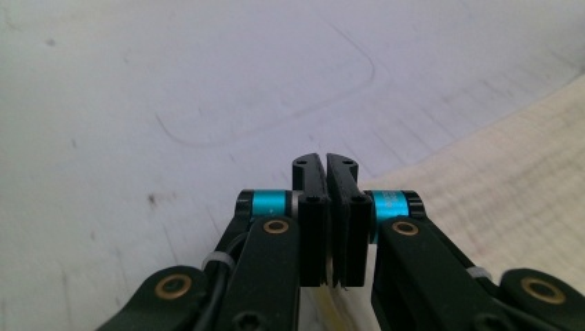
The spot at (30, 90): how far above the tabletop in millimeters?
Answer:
Measured up from the tabletop, the spot at (30, 90) is at 0 mm.
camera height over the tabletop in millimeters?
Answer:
The camera is 121 mm above the tabletop.
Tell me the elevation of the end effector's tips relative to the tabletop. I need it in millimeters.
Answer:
The tool tip's height over the tabletop is 27 mm.
